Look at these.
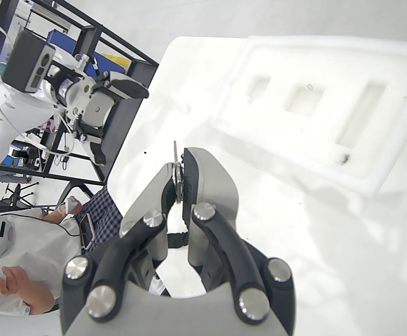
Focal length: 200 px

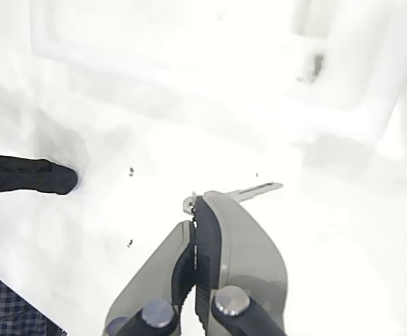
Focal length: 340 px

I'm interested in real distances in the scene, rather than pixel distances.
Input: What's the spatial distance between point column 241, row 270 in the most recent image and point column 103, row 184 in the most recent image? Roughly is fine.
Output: About 296 millimeters.
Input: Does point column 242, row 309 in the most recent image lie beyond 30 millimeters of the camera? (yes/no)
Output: yes
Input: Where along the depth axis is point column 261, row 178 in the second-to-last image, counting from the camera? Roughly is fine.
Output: I'd estimate 388 millimeters.
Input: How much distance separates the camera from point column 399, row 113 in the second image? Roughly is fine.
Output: About 216 millimeters.
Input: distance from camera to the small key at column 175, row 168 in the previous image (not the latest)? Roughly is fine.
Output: It's 117 millimeters away.
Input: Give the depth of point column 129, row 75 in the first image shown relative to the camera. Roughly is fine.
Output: 1287 millimeters from the camera.
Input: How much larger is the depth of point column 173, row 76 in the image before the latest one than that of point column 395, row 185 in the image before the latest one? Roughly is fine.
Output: 350 millimeters.
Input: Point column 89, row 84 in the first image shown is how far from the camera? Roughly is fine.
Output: About 284 millimeters.
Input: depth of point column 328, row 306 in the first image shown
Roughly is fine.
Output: Point column 328, row 306 in the first image shown sits about 292 millimeters away.
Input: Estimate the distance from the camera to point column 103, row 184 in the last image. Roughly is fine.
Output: About 364 millimeters.
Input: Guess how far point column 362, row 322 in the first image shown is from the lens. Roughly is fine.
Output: Roughly 264 millimeters.
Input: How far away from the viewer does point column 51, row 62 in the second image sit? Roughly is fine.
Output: Roughly 367 millimeters.
